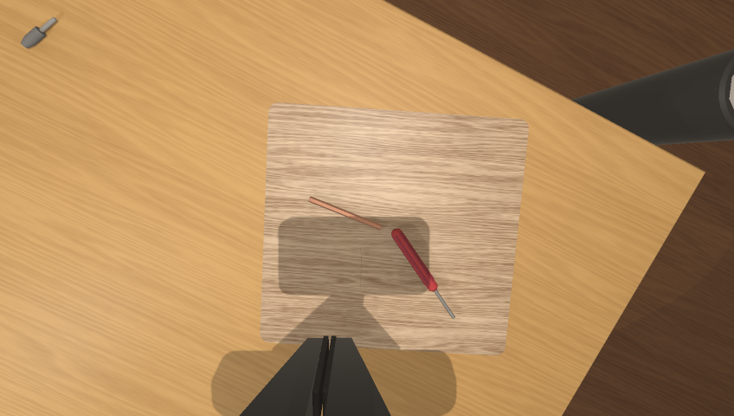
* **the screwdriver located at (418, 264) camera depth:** 39 cm
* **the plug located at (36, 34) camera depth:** 37 cm
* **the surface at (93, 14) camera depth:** 38 cm
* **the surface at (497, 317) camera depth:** 41 cm
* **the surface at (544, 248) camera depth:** 40 cm
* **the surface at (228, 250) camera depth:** 40 cm
